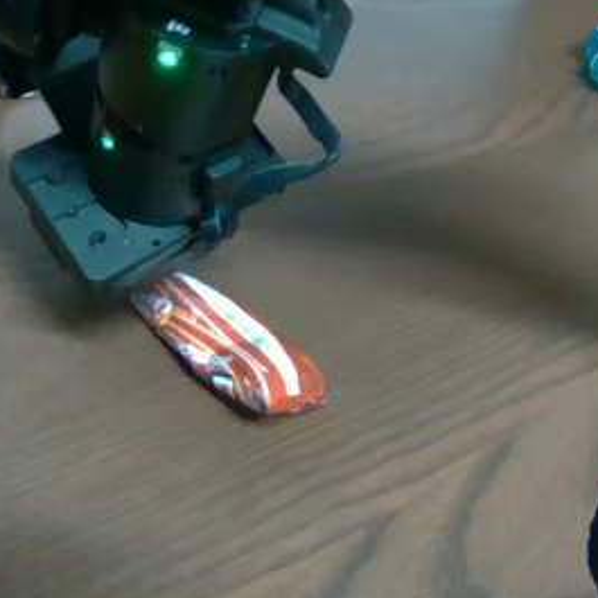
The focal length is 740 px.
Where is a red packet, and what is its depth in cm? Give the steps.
Location: (256, 368)
Opposite edges: (203, 384), (252, 316)
Apparent size = √((252 − 203)² + (384 − 316)²) = 84 px
Physical size ≈ 3.8 cm
Depth = focal length × physical size / apparent size = 740 × 3.8 / 84 = 33.5 cm
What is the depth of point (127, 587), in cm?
26.5
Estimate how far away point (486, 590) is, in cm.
28.4
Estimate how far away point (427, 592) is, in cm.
28.0
